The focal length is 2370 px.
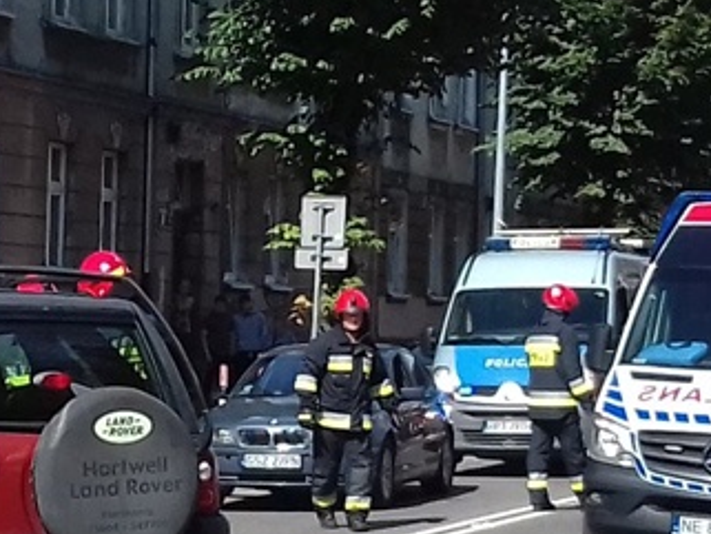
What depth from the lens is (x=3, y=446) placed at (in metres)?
9.06

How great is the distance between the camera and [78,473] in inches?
353

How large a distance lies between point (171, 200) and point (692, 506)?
21132 mm

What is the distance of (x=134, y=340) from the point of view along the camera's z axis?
31.6 ft

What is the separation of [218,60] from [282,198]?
30.1ft

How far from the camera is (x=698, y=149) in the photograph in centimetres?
4149

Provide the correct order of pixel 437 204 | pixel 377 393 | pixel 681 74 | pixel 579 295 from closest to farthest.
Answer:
pixel 377 393
pixel 579 295
pixel 681 74
pixel 437 204

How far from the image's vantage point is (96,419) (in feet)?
29.6

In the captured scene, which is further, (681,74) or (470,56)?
(681,74)

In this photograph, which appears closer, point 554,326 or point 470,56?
point 554,326

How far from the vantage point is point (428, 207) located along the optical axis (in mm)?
47822

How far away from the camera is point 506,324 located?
26.5 m

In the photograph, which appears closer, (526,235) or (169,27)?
(526,235)

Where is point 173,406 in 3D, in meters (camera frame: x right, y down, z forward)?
(-0.73, 0.56, 9.54)

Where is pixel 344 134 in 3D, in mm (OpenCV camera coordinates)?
(-151, -1762, 31553)

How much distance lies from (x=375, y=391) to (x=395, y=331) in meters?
27.2

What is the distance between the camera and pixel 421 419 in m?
22.2

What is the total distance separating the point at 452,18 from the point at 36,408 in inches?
852

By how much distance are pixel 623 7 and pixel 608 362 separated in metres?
24.9

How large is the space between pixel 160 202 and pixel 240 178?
3.30 metres

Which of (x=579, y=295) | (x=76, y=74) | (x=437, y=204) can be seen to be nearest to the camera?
(x=579, y=295)

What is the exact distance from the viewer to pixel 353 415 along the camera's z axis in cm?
1798

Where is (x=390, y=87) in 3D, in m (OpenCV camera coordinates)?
(0.45, -2.33, 30.97)
